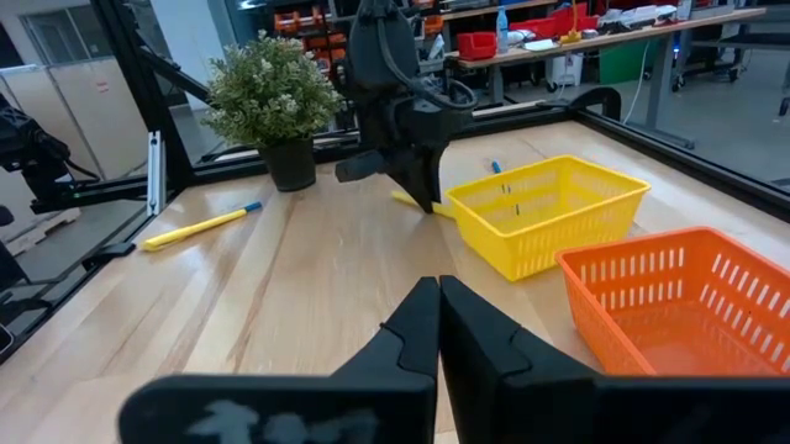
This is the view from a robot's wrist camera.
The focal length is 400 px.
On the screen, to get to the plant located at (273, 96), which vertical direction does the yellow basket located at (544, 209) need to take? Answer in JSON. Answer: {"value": "up"}
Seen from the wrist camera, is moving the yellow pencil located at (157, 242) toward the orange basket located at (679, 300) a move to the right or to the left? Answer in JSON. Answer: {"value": "right"}
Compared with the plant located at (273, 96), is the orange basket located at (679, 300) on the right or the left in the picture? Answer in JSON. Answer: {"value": "right"}
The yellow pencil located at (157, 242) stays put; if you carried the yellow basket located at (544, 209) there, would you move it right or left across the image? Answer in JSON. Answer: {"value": "left"}
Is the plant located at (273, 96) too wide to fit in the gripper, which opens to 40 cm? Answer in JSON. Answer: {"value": false}
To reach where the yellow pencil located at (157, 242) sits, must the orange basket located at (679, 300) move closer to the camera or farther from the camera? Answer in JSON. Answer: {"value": "farther"}
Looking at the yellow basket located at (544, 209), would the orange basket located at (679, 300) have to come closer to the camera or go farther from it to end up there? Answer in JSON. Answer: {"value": "farther"}
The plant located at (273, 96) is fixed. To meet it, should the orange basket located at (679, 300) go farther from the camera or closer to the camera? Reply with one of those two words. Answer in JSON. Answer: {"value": "farther"}
